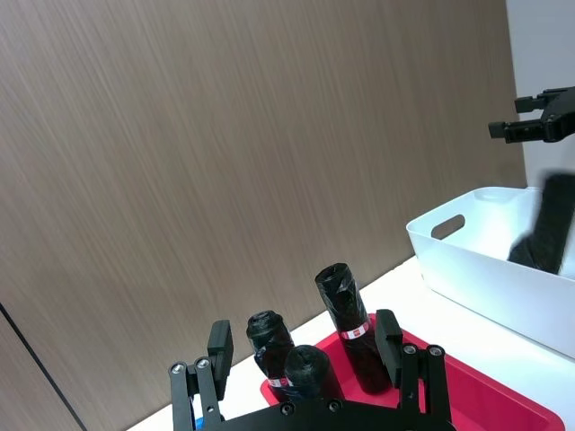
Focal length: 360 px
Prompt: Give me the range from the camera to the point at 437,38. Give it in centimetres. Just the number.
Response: 66.4

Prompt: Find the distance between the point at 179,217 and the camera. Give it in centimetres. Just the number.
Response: 50.8

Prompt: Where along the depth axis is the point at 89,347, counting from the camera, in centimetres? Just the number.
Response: 47.7

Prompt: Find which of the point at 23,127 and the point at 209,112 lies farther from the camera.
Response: point at 209,112

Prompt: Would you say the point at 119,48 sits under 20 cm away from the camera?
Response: no

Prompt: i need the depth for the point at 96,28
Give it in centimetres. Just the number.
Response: 43.6

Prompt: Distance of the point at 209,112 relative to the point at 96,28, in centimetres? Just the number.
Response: 16.8

